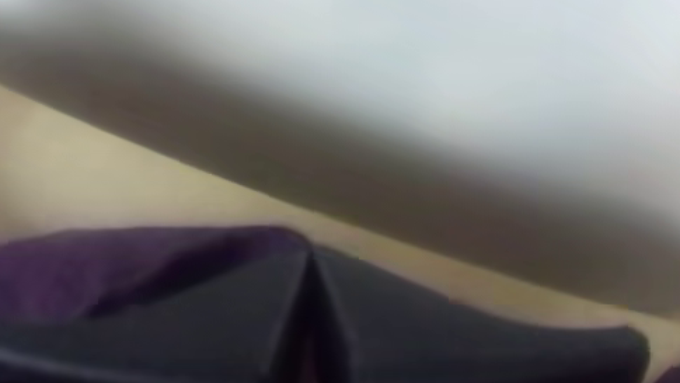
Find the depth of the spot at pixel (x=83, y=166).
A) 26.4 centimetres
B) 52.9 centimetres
A
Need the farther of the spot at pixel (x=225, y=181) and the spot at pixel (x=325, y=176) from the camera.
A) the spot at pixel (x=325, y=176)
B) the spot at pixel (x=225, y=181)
A
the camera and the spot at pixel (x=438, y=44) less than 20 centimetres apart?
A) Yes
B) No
B
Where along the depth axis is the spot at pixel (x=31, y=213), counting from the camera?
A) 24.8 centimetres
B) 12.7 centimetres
A
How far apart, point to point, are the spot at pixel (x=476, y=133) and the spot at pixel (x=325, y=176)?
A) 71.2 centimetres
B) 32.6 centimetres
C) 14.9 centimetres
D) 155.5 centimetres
C
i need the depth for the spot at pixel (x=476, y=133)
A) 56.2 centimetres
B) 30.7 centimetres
B
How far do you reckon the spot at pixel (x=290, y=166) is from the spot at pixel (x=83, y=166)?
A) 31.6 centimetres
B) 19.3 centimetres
B
